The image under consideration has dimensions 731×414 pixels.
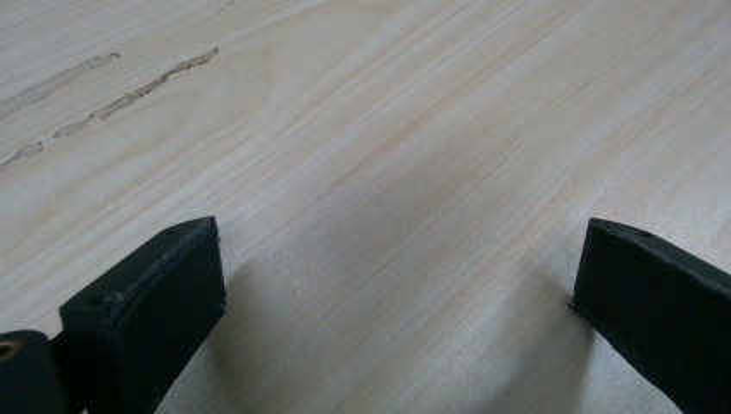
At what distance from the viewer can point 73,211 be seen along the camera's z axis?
118 mm

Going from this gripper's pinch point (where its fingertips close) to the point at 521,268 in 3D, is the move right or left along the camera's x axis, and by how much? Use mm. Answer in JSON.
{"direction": "right", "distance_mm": 37}

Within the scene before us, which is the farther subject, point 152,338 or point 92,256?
point 92,256

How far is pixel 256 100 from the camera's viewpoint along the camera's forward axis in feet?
0.452

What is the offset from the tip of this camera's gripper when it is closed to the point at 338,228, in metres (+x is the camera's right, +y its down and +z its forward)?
(-0.018, -0.001, 0.003)

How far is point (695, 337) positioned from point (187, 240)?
0.092 metres

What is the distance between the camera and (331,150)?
12.8 cm

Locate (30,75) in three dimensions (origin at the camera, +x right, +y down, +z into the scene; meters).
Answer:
(-0.129, -0.051, 0.143)

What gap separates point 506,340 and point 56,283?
13.0 centimetres

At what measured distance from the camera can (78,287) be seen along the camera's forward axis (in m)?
0.107

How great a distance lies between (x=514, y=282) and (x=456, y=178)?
3.7 cm

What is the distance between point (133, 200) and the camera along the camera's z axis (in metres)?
0.120

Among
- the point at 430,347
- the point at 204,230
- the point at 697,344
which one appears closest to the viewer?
the point at 697,344

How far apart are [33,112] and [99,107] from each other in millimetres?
23

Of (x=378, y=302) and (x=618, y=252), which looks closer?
(x=618, y=252)

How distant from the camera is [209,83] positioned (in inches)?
5.56

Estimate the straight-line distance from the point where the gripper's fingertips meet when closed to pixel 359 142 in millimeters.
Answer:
36

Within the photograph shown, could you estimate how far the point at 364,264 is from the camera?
0.365 feet

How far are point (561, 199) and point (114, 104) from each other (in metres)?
0.161

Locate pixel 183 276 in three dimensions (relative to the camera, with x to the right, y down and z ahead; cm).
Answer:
(-3.5, 1.3, 7.2)

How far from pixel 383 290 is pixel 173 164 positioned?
82 millimetres

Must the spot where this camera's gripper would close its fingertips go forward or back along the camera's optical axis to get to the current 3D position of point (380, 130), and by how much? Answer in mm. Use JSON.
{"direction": "forward", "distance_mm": 19}

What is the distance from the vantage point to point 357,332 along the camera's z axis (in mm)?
103

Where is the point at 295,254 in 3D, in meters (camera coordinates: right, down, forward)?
(-0.021, 0.014, 0.113)

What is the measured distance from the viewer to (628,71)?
14.5cm

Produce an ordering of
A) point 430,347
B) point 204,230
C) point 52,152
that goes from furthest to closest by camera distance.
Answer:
point 52,152
point 430,347
point 204,230
